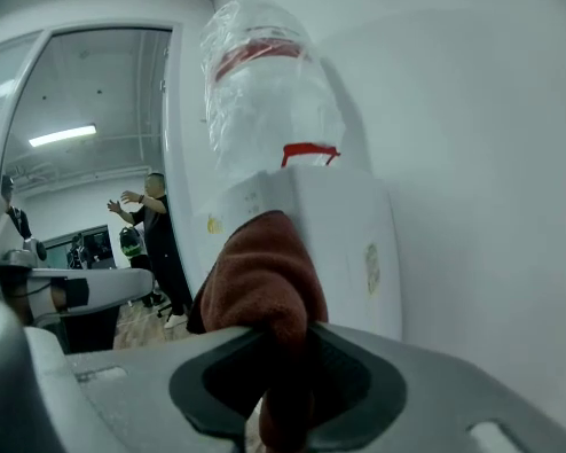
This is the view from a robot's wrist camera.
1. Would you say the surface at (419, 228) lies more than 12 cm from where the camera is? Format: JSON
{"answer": true}
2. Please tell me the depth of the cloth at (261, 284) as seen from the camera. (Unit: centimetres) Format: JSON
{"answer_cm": 8.1}
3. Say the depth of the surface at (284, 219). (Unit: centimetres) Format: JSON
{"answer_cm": 11.4}
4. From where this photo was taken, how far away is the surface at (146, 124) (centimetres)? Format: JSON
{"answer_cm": 253.9}
